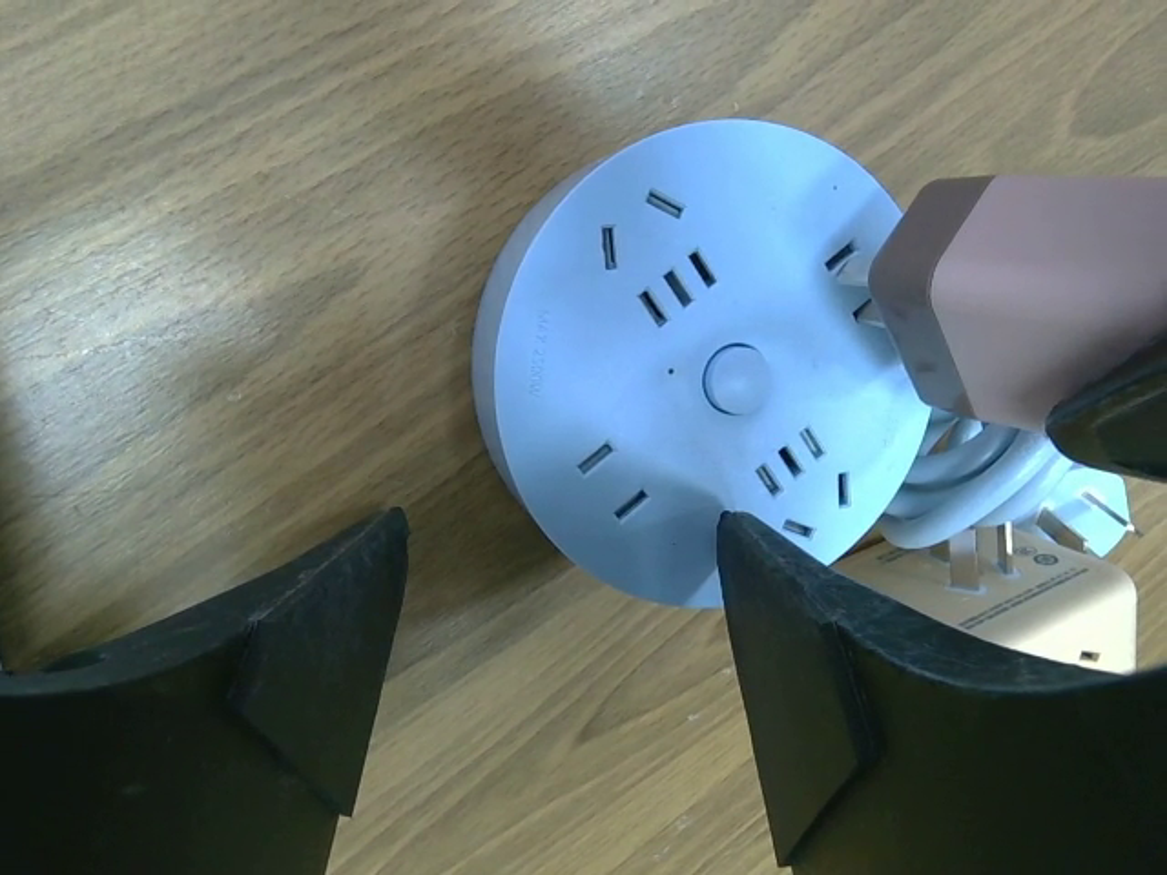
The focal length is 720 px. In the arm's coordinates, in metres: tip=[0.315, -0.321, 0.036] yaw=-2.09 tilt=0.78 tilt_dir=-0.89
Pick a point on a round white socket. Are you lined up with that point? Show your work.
Round white socket: at (679, 372)
Where the gripper would land if it went straight down: (560, 525)
Error right in the image: about 0.022 m
Error up in the image: about 0.031 m
Image right, in the arm's axes = (cos(yaw), sin(yaw)) = (cos(-2.09), sin(-2.09)) = (-0.496, -0.868)
Image up, in the arm's axes = (-sin(yaw), cos(yaw)) = (0.868, -0.496)
Move = error right * image right + error up * image up = 0.022 * (-0.496, -0.868) + 0.031 * (0.868, -0.496) = (0.016, -0.034) m
Goal = tip + move = (0.315, -0.321) + (0.016, -0.034) = (0.331, -0.355) m
Length of the move = sqrt(0.016^2 + (-0.034)^2) = 0.038 m
Lined up (within 0.02 m)? 0.038 >= 0.02, so no
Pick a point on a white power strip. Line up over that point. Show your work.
White power strip: at (1063, 606)
Where the gripper would land if it went straight down: (560, 525)
Error right in the image: about 0.112 m
Error up in the image: about -0.023 m
Image right, in the arm's axes = (cos(yaw), sin(yaw)) = (cos(-2.09), sin(-2.09)) = (-0.496, -0.868)
Image up, in the arm's axes = (-sin(yaw), cos(yaw)) = (0.868, -0.496)
Move = error right * image right + error up * image up = 0.112 * (-0.496, -0.868) + (-0.023) * (0.868, -0.496) = (-0.076, -0.086) m
Goal = tip + move = (0.315, -0.321) + (-0.076, -0.086) = (0.239, -0.407) m
Length of the move = sqrt((-0.076)^2 + (-0.086)^2) = 0.115 m
Lined up already (within 0.02 m)? 0.115 >= 0.02, so no
